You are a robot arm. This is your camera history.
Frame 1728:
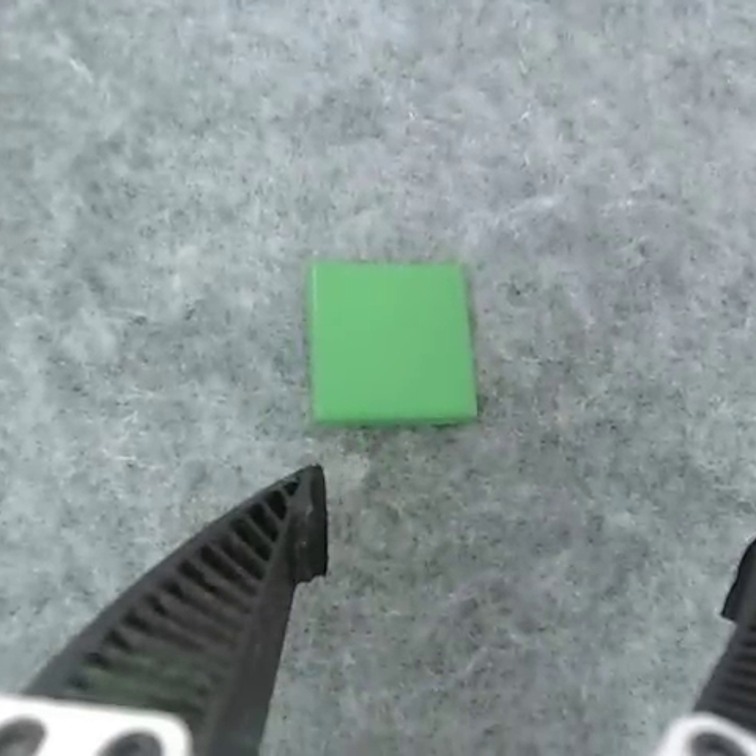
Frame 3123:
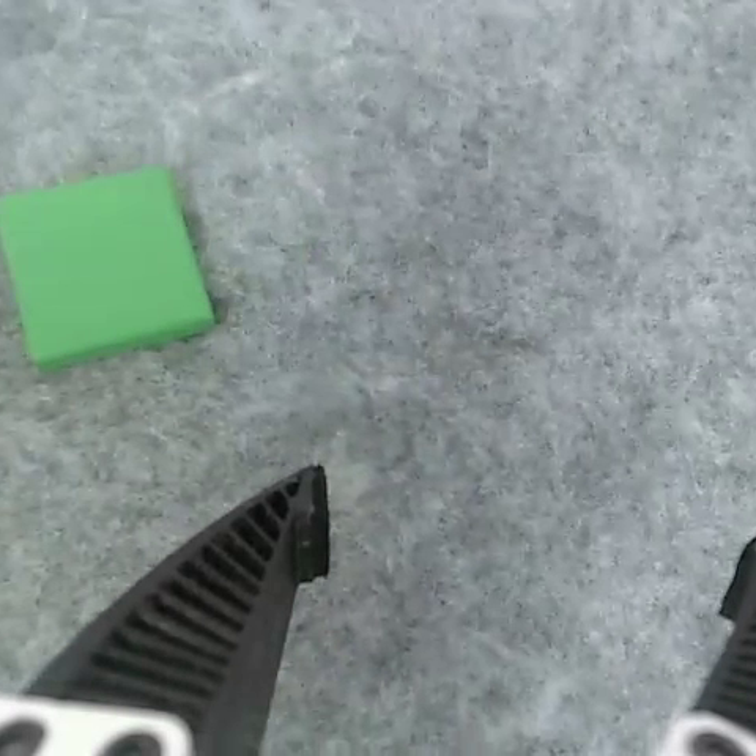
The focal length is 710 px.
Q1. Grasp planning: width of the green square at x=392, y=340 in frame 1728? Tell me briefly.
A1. My estimate is 37 mm.

